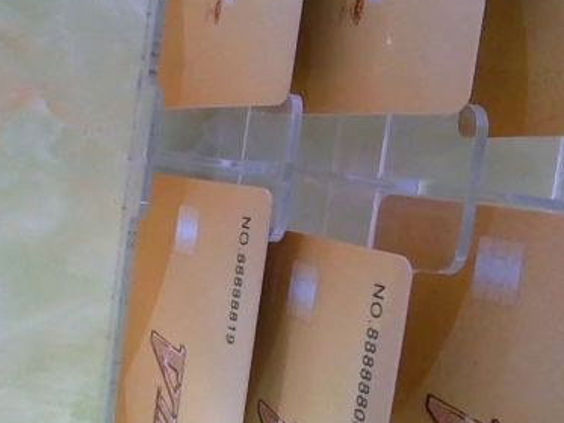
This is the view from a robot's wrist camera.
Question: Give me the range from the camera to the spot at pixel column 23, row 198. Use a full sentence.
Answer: The spot at pixel column 23, row 198 has a depth from the camera of 15 cm.

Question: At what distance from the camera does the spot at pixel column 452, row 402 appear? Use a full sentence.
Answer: The depth of the spot at pixel column 452, row 402 is 10 cm.

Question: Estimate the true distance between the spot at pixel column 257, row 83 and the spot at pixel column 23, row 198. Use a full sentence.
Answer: Measured point to point, the spot at pixel column 257, row 83 and the spot at pixel column 23, row 198 are 7 cm apart.

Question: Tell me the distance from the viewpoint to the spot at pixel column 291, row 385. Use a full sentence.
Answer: The depth at the spot at pixel column 291, row 385 is 11 cm.

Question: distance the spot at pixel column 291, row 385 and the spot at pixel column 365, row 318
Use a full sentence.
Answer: Going straight from the spot at pixel column 291, row 385 to the spot at pixel column 365, row 318 covers 2 cm.

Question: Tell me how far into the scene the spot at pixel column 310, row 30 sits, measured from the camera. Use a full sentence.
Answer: The spot at pixel column 310, row 30 sits 12 cm from the camera.

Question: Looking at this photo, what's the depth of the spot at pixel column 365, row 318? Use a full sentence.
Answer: The z-distance from the camera to the spot at pixel column 365, row 318 is 10 cm.

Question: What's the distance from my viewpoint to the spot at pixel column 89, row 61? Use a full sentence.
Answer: Measured from the camera, the spot at pixel column 89, row 61 is 15 cm away.

